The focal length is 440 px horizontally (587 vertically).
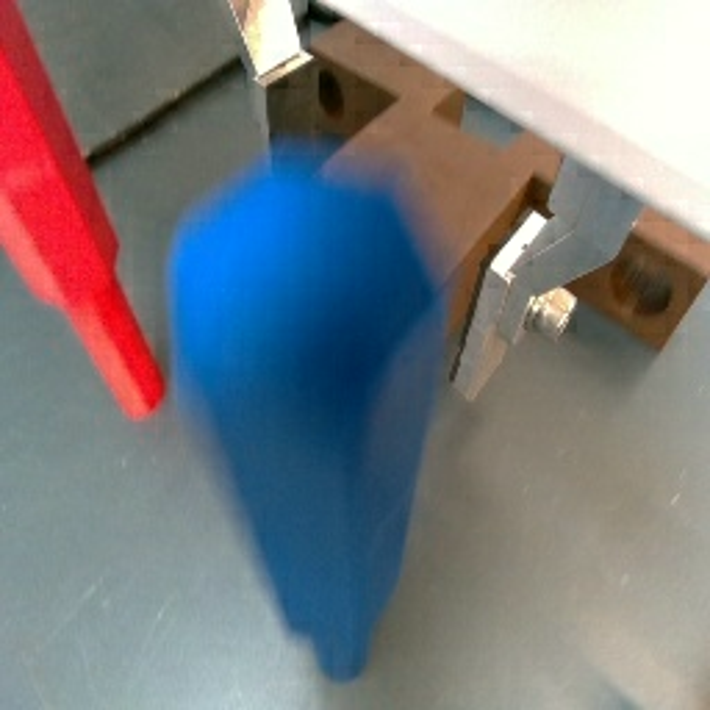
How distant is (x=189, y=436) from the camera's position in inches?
5.60

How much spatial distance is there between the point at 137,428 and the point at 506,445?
0.397 feet

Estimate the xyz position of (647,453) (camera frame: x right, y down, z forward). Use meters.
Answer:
(0.095, 0.023, 0.136)

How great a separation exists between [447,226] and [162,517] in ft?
0.370

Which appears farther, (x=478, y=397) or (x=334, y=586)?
(x=478, y=397)

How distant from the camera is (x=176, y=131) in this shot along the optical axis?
0.230 meters

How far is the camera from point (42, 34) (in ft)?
0.654

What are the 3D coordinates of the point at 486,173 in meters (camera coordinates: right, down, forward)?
(0.050, -0.050, 0.156)

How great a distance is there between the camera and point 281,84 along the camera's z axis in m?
0.146

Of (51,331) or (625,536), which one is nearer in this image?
(625,536)

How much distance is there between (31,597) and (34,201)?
8.3cm

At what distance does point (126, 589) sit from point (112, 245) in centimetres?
7.1

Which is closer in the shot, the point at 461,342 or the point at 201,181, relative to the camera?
the point at 461,342

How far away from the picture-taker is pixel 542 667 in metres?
0.109

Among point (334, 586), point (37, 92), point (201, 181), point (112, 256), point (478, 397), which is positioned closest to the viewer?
point (334, 586)

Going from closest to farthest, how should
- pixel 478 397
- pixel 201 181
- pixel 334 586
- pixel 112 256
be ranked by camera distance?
pixel 334 586
pixel 112 256
pixel 478 397
pixel 201 181

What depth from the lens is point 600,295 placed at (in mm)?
159

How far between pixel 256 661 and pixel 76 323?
8.3 centimetres

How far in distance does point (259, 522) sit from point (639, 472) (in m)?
0.136

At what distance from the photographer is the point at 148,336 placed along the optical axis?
16.3 centimetres

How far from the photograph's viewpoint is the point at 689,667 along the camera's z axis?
10.8cm

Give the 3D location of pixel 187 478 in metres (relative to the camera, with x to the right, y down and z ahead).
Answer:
(-0.050, 0.028, 0.135)

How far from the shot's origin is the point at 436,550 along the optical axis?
123 mm
